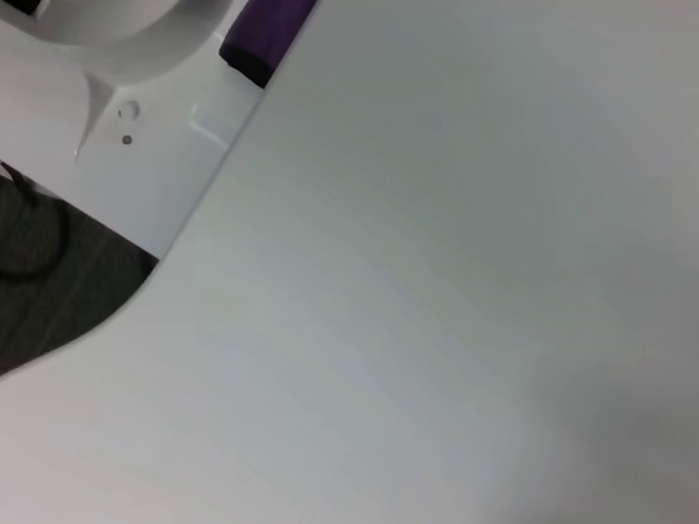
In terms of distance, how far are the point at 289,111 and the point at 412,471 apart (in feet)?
0.283

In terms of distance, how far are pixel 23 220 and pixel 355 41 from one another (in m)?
0.986

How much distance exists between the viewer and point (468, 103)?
197 mm

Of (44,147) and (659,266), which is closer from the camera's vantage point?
(659,266)

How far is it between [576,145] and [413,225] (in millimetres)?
41

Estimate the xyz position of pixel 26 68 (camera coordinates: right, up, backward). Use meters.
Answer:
(-0.286, 0.172, -0.794)

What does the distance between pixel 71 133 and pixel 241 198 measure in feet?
2.076

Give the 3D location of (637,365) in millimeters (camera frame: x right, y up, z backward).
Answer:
(63, -23, -191)

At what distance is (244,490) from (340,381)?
33 millimetres

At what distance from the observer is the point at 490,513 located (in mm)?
195

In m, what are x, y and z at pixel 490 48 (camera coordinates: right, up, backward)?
(0.032, 0.048, -0.196)

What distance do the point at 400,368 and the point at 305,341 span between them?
0.074 ft

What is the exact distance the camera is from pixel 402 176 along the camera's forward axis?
19.8 centimetres

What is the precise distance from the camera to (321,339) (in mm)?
200

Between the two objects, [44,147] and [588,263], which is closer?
[588,263]

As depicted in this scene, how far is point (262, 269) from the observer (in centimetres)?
20.2

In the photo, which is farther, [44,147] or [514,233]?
[44,147]

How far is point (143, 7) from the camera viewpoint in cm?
66.5

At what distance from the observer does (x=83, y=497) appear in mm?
206

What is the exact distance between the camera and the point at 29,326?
1.103 meters

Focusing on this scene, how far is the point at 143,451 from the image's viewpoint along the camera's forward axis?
0.205 m
